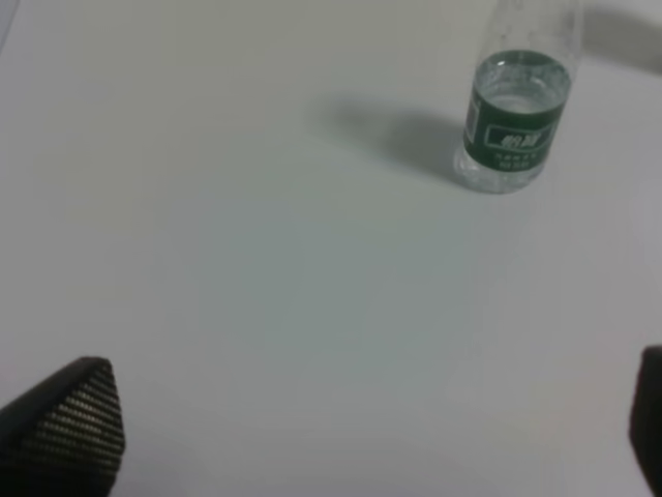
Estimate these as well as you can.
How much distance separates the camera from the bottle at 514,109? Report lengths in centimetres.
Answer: Approximately 39.5 centimetres.
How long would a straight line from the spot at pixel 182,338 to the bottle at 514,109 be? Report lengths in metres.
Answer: Approximately 0.252 metres.
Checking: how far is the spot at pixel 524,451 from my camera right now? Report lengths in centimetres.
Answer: Approximately 35.3 centimetres.
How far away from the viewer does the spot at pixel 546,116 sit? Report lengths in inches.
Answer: Approximately 15.6 inches.
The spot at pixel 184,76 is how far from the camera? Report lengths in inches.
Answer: Approximately 21.2 inches.
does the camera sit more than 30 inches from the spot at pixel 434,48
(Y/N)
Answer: N.
